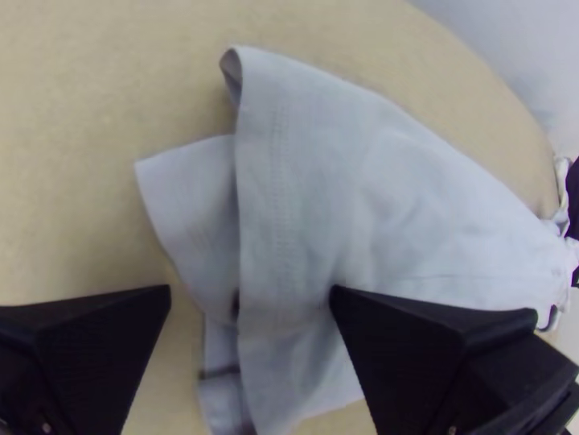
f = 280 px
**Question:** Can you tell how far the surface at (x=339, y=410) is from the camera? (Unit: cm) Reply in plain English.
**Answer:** Along the camera's viewing axis, the surface at (x=339, y=410) is 14.2 cm out.

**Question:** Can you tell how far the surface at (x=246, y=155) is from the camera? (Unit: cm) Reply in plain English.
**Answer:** Along the camera's viewing axis, the surface at (x=246, y=155) is 9.9 cm out.

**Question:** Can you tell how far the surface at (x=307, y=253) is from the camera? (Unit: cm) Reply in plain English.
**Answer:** Along the camera's viewing axis, the surface at (x=307, y=253) is 10.8 cm out.

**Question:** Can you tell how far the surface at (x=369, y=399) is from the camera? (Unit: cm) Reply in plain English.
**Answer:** Along the camera's viewing axis, the surface at (x=369, y=399) is 7.7 cm out.

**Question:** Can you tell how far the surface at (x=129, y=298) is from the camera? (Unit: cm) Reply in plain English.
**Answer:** Along the camera's viewing axis, the surface at (x=129, y=298) is 6.9 cm out.

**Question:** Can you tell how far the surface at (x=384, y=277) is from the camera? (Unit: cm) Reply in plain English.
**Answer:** Along the camera's viewing axis, the surface at (x=384, y=277) is 13.8 cm out.

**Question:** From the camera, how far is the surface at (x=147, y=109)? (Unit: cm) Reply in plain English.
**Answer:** The distance between the lens and the surface at (x=147, y=109) is 11.0 cm.

